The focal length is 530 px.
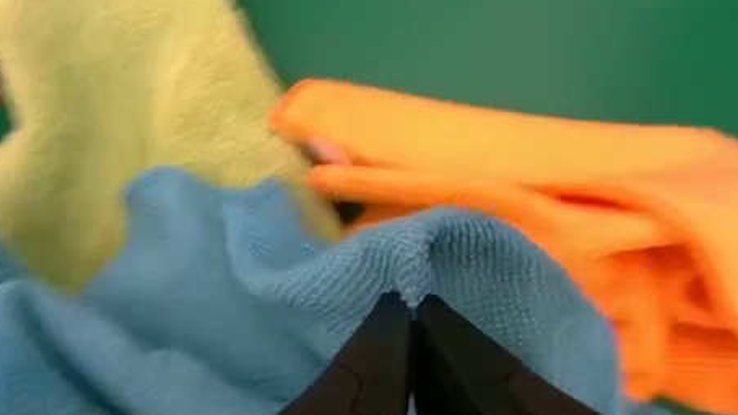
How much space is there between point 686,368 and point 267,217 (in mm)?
127

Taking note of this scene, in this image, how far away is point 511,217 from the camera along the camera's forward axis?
5.58 inches

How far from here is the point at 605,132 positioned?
0.576 ft

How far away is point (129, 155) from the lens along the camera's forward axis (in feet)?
0.655

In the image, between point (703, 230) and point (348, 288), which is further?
point (703, 230)

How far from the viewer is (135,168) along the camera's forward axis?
199mm

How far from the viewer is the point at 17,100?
19.4 centimetres

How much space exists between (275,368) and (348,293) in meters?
0.035

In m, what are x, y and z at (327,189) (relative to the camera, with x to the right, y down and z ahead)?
(-0.014, -0.006, 0.173)

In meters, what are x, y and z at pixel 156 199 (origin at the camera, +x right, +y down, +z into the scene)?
(-0.069, -0.003, 0.167)

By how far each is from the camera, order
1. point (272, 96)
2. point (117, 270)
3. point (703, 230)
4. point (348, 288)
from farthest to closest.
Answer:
point (272, 96) → point (117, 270) → point (703, 230) → point (348, 288)

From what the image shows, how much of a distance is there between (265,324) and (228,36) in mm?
117

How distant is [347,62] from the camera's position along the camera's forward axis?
0.702ft

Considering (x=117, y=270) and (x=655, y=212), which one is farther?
(x=117, y=270)

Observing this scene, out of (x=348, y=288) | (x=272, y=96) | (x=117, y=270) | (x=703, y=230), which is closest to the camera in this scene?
(x=348, y=288)

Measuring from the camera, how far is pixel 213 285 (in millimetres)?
146

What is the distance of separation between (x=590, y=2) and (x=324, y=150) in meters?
0.124

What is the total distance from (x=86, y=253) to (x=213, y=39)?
0.303ft

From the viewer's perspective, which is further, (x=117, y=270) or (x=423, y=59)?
(x=423, y=59)

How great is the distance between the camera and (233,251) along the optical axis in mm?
146

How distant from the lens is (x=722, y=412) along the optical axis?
0.158m

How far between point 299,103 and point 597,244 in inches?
4.32

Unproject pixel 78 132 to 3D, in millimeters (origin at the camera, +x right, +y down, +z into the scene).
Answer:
(-112, -29, 198)
